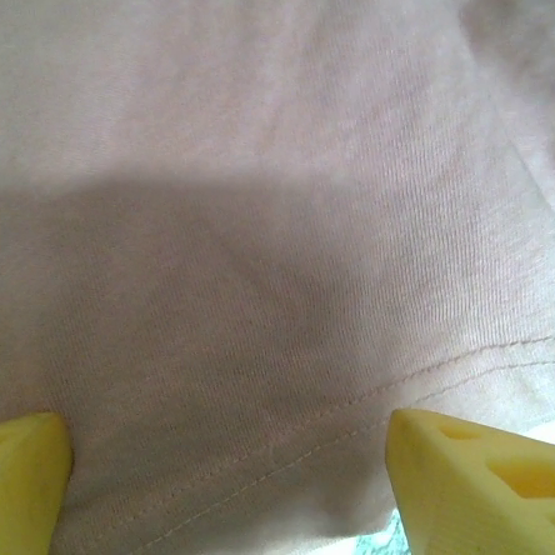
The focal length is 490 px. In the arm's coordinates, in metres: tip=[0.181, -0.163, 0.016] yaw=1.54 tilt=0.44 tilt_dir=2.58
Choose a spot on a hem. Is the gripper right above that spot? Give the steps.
Hem: at (286, 461)
Spot straight below the gripper: (219, 424)
Offset right in the image ≈ 0.014 m
Offset up in the image ≈ -0.010 m
Image right, in the arm's axes = (cos(yaw), sin(yaw)) = (cos(1.54), sin(1.54)) = (0.031, 1.000)
Image up, in the arm's axes = (-sin(yaw), cos(yaw)) = (-1.000, 0.031)
Move = offset right · image right + offset up · image up = 0.014 · (0.031, 1.000) + (-0.010) · (-1.000, 0.031) = (0.010, 0.014) m
New position = tip + move = (0.181, -0.163) + (0.010, 0.014) = (0.191, -0.149) m
Distance to move = √(0.010² + 0.014²) = 0.017 m
Lined up (within 0.02 m)? 0.017 < 0.02, so yes
